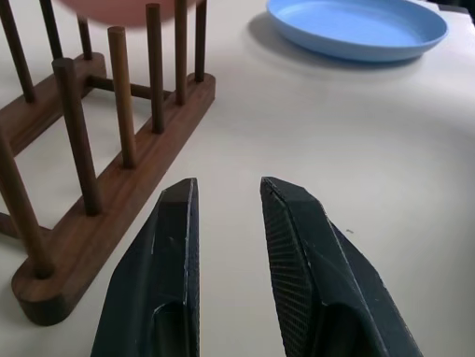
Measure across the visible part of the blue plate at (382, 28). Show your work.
Real span ≈ 18.4 cm
Opposite edges: (270, 14), (444, 36)
Span in pixels = √((444 - 270)² + (36 - 14)²) = 175 px
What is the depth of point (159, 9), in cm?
20.3
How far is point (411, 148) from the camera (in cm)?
27.1
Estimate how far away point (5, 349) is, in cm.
15.5
